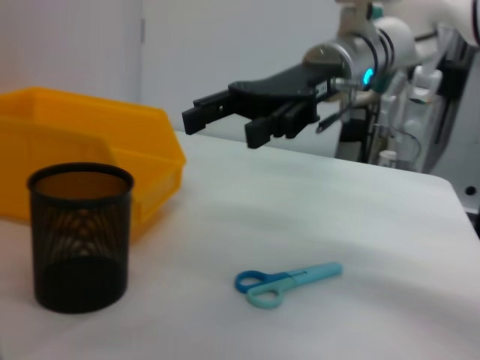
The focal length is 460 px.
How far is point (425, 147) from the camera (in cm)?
202.0
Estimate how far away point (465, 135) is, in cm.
193.9
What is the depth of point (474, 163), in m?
1.964
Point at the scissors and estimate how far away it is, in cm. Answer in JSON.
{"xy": [289, 280], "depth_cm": 44.2}
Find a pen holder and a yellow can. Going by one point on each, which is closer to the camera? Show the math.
Pen holder: at (79, 236), depth ~ 36.1 cm
Yellow can: at (91, 150), depth ~ 44.8 cm
Depths: 36.1 < 44.8
Answer: pen holder
